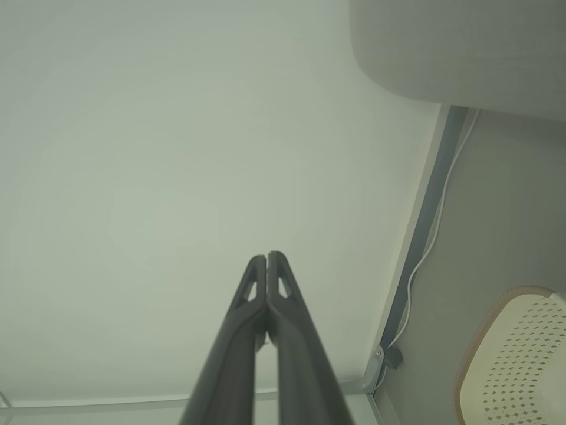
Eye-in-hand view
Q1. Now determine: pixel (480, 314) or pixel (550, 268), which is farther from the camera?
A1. pixel (480, 314)

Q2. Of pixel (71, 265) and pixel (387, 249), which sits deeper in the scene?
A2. pixel (387, 249)

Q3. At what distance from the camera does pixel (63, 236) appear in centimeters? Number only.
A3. 63.4

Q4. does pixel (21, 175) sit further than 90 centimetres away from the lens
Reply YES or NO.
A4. NO

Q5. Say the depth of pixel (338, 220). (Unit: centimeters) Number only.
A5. 74.6

